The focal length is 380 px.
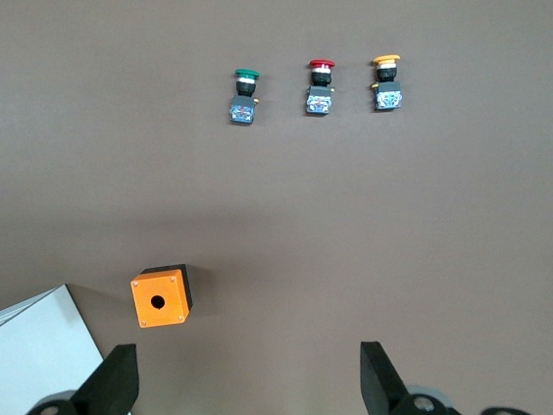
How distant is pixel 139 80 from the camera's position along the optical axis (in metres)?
0.59

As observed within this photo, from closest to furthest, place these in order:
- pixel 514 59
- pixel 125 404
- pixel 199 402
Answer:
pixel 125 404
pixel 514 59
pixel 199 402

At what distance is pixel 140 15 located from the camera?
1.893ft

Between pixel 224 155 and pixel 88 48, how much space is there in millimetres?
265

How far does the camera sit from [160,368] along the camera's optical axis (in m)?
0.67

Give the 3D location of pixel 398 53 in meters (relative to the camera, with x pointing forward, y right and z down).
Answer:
(0.583, 0.187, -0.236)

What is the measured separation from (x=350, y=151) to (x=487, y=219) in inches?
10.01

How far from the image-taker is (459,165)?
60.9 cm

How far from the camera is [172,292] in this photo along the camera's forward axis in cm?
57.9

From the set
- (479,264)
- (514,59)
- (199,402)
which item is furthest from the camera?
(199,402)

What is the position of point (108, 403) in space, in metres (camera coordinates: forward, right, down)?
(0.122, -0.055, 0.064)

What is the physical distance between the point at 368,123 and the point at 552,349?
1.681 ft

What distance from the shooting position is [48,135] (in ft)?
1.99

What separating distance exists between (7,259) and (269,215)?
1.488 ft

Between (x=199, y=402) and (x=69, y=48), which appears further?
(x=199, y=402)

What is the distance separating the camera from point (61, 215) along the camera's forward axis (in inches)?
24.62

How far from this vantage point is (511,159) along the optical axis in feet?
1.99

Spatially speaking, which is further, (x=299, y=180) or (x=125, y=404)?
(x=299, y=180)

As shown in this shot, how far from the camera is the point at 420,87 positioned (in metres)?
0.59

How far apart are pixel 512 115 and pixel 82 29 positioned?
0.68 metres

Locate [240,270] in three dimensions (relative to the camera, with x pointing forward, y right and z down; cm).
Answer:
(63.8, -6.0, 10.6)

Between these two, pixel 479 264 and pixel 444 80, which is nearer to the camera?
pixel 444 80

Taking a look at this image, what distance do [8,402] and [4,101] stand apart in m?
0.45
